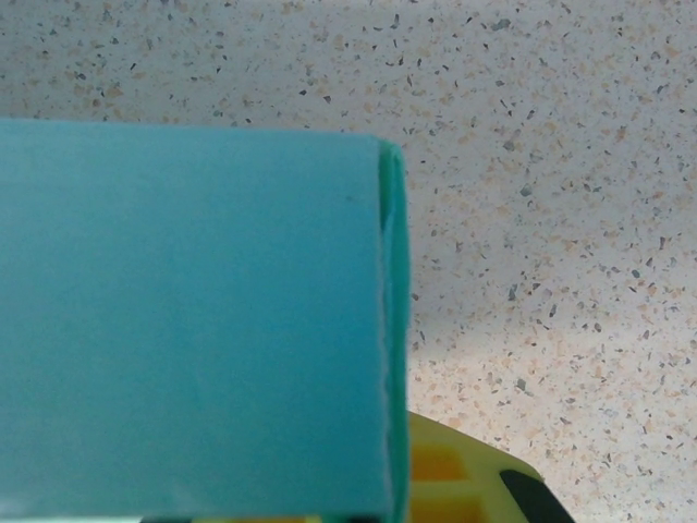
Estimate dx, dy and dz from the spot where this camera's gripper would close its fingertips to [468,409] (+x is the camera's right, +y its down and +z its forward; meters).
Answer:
(0.039, 0.015, 0.053)

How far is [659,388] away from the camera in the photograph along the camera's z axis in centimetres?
15.3

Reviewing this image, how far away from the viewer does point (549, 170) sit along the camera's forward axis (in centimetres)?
15.2

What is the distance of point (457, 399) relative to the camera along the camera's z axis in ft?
0.479

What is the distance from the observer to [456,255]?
14.8 centimetres

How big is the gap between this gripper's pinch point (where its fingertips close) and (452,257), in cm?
7.4

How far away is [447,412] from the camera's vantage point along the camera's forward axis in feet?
0.477

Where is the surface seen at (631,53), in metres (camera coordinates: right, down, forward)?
(0.105, -0.079, 0.157)

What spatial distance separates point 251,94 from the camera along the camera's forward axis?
0.469 ft

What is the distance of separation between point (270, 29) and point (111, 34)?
0.052 m

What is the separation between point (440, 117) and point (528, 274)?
0.063 metres

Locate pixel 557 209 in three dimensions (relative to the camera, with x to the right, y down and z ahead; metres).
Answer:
(0.074, -0.020, 0.152)

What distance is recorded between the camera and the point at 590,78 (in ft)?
0.509

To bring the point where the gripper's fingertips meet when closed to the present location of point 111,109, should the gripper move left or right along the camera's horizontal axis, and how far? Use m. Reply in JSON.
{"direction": "left", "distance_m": 0.080}

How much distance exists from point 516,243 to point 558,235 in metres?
0.016

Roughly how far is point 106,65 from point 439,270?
0.130 m

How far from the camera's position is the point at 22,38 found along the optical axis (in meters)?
0.137

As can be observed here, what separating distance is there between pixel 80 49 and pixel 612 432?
8.83 inches

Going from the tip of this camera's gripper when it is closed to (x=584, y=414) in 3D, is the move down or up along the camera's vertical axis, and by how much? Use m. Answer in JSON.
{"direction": "down", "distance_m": 0.018}

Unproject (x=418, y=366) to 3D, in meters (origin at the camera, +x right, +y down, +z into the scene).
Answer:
(0.023, 0.034, 0.145)

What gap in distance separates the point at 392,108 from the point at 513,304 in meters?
0.080

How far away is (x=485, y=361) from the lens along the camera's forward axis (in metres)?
0.147
